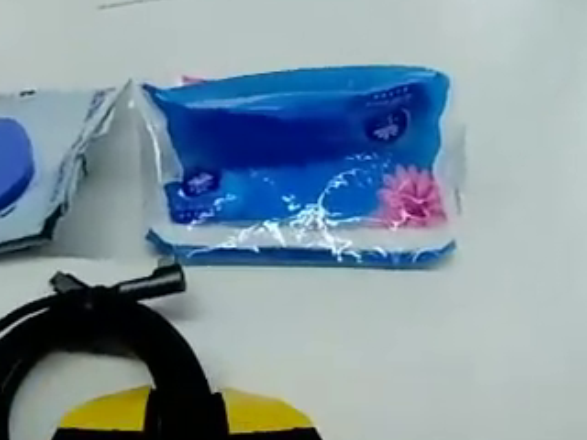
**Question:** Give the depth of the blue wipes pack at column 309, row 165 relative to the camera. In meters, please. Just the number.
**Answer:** 0.163

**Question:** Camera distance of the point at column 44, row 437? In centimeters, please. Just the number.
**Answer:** 10.1

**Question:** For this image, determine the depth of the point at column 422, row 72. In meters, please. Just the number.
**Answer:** 0.150

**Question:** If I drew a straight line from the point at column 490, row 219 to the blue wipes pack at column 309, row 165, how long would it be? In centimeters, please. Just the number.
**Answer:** 9.0

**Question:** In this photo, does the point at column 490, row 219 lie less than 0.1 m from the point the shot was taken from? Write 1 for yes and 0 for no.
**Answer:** 0

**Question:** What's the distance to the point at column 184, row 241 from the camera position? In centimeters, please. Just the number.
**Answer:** 14.6

